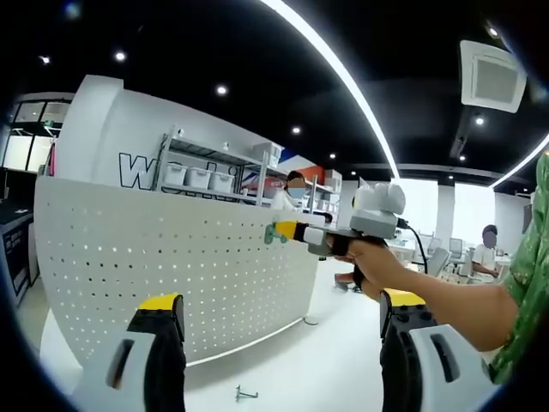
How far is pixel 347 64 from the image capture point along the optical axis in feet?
5.243

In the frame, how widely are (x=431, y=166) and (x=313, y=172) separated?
3.492m

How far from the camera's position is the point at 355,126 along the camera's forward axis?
3.120m

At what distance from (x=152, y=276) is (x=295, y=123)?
12.102ft

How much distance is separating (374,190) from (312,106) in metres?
3.093

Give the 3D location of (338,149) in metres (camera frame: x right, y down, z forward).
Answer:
(1.571, -1.597, 4.434)

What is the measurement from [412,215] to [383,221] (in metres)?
6.122

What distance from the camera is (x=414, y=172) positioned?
15.071ft

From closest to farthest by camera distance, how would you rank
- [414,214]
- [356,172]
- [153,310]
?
[153,310] → [414,214] → [356,172]

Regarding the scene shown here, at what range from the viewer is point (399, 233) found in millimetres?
3372

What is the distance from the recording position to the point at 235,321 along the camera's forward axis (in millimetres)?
348

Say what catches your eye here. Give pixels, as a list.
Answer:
- white table (300,369)
- small metal hook (245,395)

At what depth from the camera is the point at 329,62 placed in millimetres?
1233

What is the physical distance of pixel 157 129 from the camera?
1984 mm

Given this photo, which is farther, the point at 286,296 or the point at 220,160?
the point at 220,160

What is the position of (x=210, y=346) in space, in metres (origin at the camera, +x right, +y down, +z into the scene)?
(-0.152, 0.303, 0.299)

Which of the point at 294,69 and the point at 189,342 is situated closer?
the point at 189,342

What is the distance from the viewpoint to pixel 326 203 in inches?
173.63
